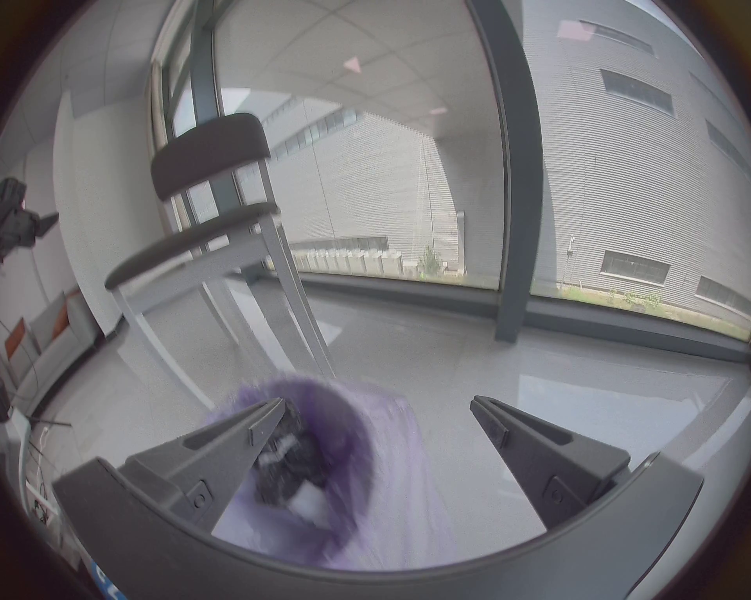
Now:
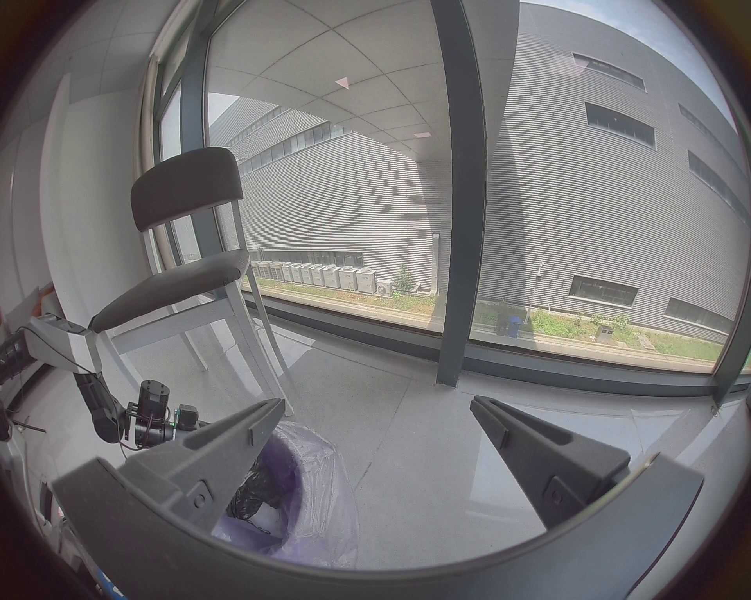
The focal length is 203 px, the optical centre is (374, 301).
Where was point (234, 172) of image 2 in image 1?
[259, 132]
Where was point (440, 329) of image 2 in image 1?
[496, 286]
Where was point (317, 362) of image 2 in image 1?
[360, 329]
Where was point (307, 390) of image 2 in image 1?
[351, 356]
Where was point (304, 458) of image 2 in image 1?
[371, 414]
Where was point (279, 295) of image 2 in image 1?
[311, 271]
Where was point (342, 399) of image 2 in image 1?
[391, 363]
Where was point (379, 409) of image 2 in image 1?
[436, 371]
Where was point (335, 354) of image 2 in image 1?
[378, 319]
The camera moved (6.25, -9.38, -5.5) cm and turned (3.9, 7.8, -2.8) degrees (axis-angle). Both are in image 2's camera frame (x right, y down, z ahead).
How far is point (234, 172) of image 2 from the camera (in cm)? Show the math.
In image 1: (259, 132)
Lens distortion: too large to triangulate
Depth by eye ≈ 50.5 cm
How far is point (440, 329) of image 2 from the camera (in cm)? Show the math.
In image 1: (496, 286)
Lens distortion: too large to triangulate
Depth by eye ≈ 68.8 cm
